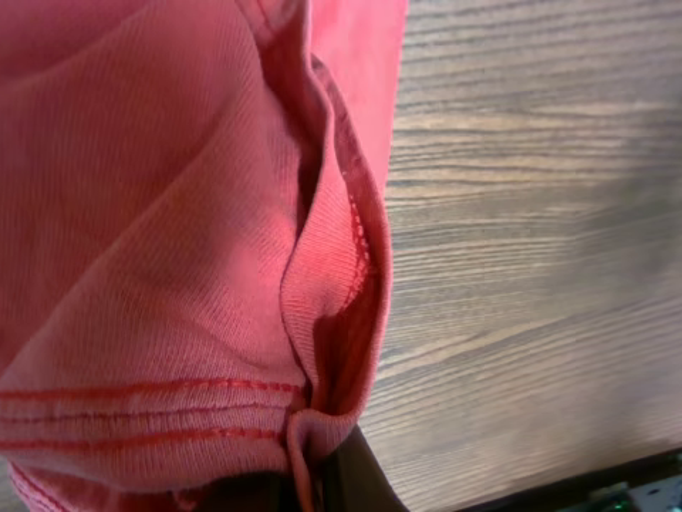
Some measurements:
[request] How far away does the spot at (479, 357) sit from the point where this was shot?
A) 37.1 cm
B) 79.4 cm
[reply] A
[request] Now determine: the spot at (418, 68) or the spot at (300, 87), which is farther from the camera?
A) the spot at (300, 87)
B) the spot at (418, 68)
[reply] B
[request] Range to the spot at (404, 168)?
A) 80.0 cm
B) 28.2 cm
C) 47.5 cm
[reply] B
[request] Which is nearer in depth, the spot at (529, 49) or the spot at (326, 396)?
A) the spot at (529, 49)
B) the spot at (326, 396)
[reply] B
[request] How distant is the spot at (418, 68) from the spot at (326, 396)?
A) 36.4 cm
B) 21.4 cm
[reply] B
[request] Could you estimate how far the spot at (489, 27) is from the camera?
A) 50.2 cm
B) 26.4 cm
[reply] B
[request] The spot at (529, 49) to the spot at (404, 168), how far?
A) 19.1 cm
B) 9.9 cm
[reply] B
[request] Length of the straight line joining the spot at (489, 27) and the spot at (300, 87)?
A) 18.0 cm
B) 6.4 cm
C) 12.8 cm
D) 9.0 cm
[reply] C
